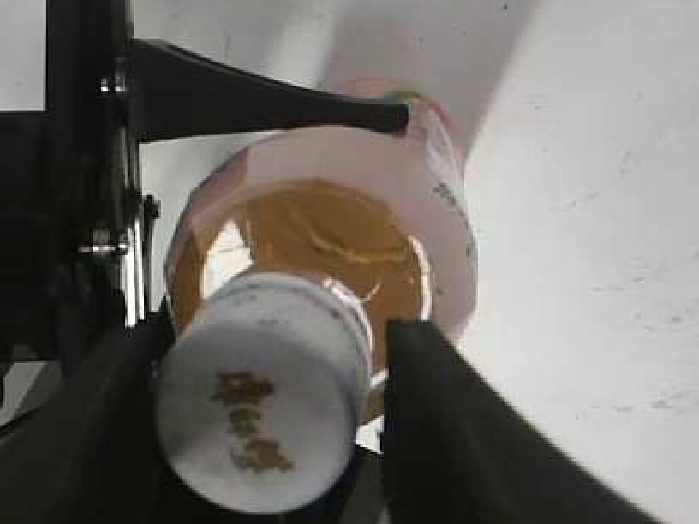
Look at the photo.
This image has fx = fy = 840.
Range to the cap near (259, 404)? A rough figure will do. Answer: Approximately 0.11 meters.
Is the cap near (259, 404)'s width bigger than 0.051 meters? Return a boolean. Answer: False
